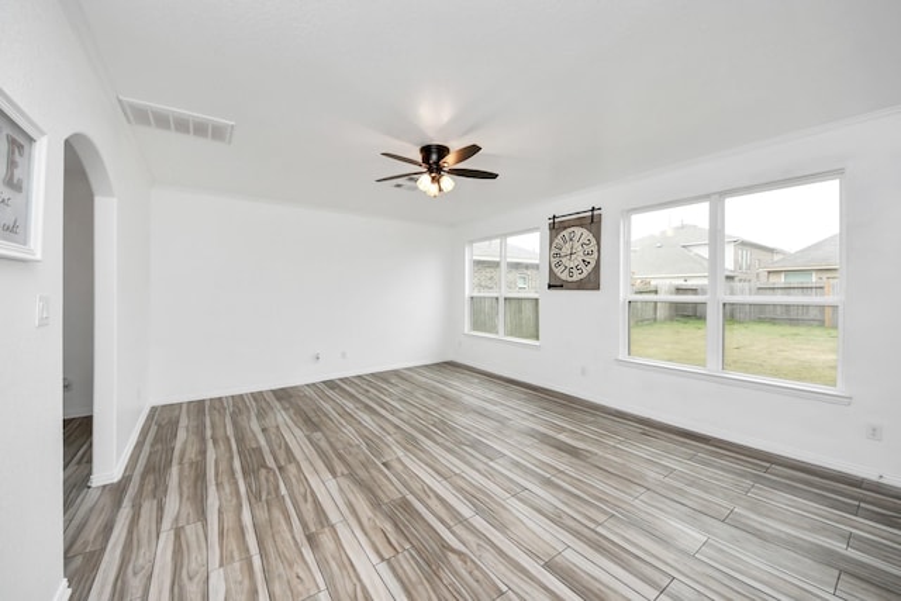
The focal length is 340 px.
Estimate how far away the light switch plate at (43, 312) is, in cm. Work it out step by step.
Edge pixels: (43, 295), (43, 326)
True size ≈ 12.1 cm
Size in the image = 326 − 295 = 31 px
Distance from the camera = focal length × true size / size in the image = 340 × 12.1 / 31 = 132.7 cm
